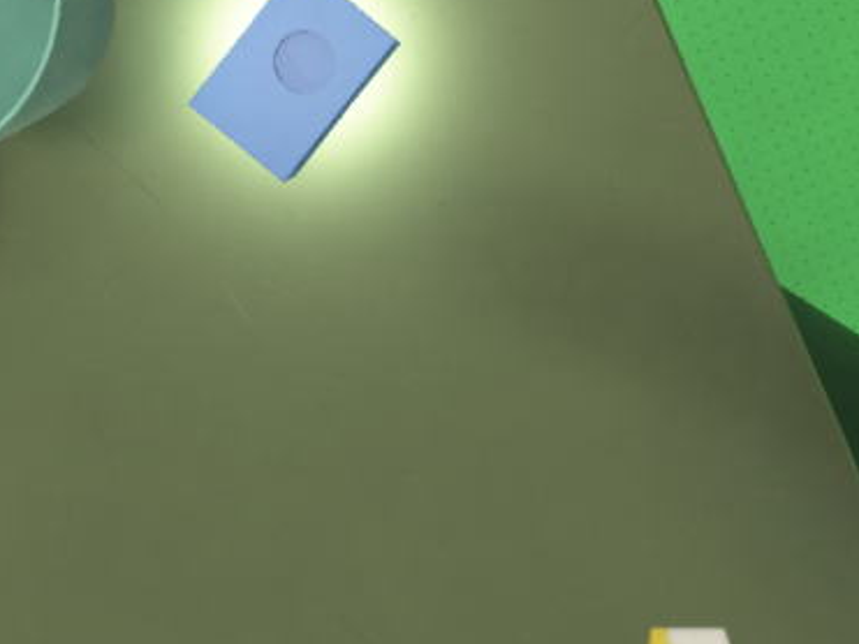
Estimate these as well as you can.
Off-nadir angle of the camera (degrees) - 12°
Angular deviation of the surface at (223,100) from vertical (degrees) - 90°
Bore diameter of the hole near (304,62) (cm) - 2.2 centimetres
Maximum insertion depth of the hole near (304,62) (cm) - 0.4 centimetres
